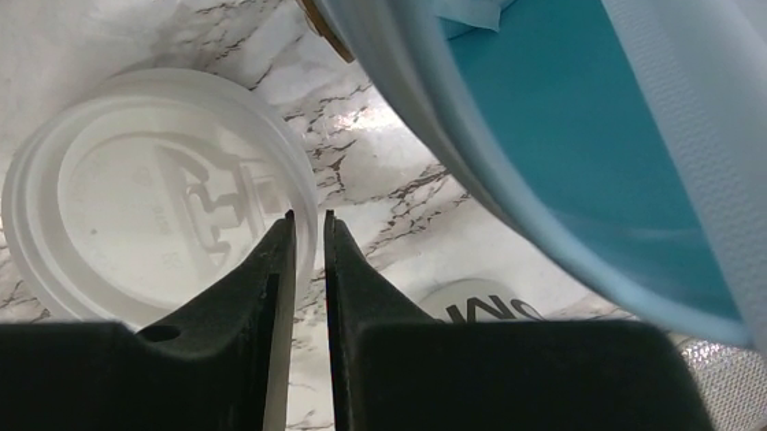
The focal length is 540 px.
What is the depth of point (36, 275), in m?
0.180
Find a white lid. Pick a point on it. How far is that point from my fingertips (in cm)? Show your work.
Where the fingertips would meet: at (310, 234), depth ≈ 14.9 cm
White lid: at (141, 194), depth ≈ 18.1 cm
Ahead = object depth - fingertip depth = 18.1 - 14.9 = 3.2 cm
Right of the fingertips ≈ -5.8 cm
Down from the fingertips ≈ -0.9 cm
Distance = sqrt(ahead^2 + right^2 + down^2) = sqrt(3.2^2 + (-5.8)^2 + (-0.9)^2) = 6.7 cm
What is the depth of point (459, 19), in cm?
17.2
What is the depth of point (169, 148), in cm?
17.6
